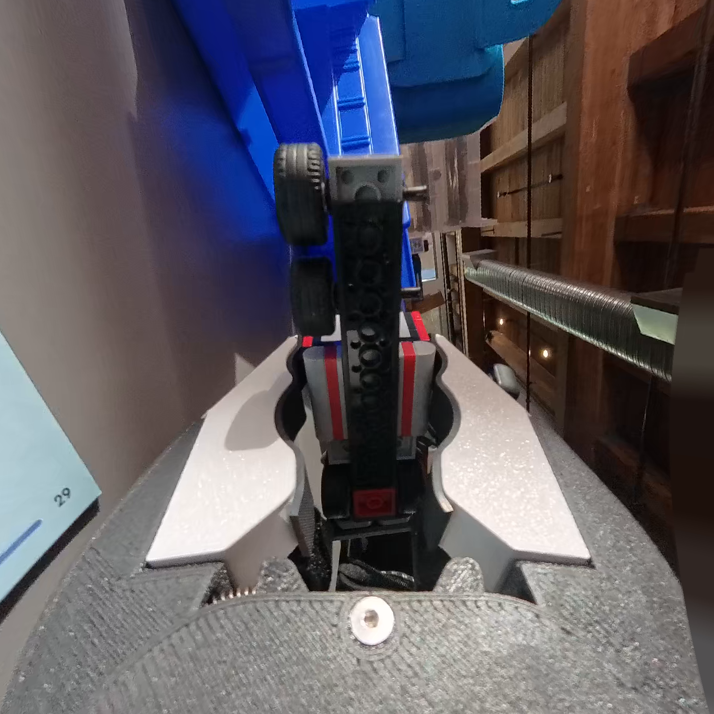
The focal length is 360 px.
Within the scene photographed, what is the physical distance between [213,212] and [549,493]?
176mm

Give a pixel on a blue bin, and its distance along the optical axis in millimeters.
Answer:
(266,89), 183 millimeters

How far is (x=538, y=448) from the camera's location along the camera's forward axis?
80 mm

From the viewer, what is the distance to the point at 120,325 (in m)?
0.103

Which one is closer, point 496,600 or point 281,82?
point 496,600

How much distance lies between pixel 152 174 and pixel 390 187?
97 mm

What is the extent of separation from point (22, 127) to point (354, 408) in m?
0.099

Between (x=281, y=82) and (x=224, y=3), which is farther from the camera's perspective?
(x=281, y=82)

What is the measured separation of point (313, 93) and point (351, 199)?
5.83 inches

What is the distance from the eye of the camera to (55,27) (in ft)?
0.327

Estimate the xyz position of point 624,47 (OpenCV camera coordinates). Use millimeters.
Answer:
(2172, -2483, 2993)

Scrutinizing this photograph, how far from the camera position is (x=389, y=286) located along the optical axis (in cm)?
8.7

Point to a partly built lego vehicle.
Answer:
[368,367]

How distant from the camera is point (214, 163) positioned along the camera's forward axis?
0.609ft

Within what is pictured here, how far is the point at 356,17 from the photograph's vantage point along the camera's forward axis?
1.233ft

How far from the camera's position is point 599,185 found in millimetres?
3312

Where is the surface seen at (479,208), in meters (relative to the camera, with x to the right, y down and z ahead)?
(0.571, -0.678, 1.692)

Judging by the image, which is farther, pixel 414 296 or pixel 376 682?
pixel 414 296

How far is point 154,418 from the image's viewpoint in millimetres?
110
